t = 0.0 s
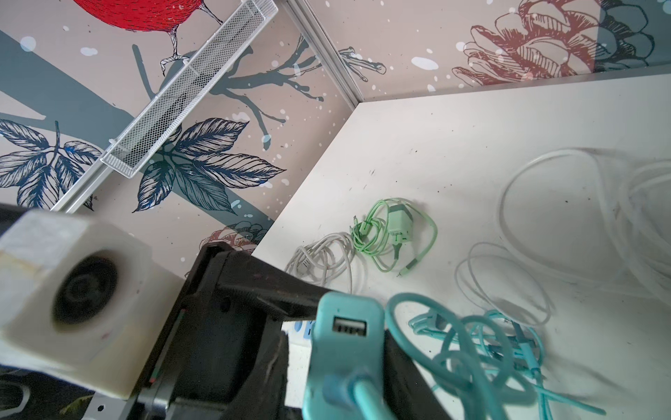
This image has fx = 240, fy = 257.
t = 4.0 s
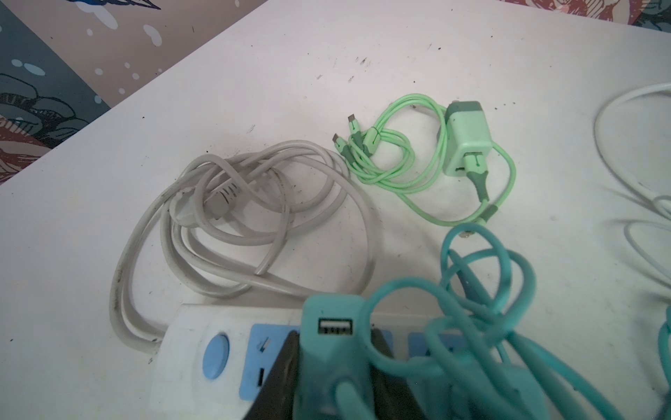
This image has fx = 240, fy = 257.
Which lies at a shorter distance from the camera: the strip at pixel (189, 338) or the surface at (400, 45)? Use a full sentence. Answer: The strip at pixel (189, 338) and the surface at (400, 45) differ in depth, and the closer of them is the strip at pixel (189, 338).
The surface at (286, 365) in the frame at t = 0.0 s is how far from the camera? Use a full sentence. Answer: The image puts the surface at (286, 365) in the frame at t = 0.0 s at a depth of 8.8 cm.
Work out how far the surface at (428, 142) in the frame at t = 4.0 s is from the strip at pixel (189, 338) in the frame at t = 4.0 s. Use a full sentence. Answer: Measured point to point, the surface at (428, 142) in the frame at t = 4.0 s and the strip at pixel (189, 338) in the frame at t = 4.0 s are 24.0 cm apart.
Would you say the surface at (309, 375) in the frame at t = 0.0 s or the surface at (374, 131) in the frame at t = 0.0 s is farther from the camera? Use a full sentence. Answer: Of the surface at (309, 375) in the frame at t = 0.0 s and the surface at (374, 131) in the frame at t = 0.0 s, the more distant from the viewpoint is the surface at (374, 131) in the frame at t = 0.0 s.
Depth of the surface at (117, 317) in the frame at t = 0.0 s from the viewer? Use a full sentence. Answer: Relative to the camera, the surface at (117, 317) in the frame at t = 0.0 s sits at a depth of 7.9 cm.
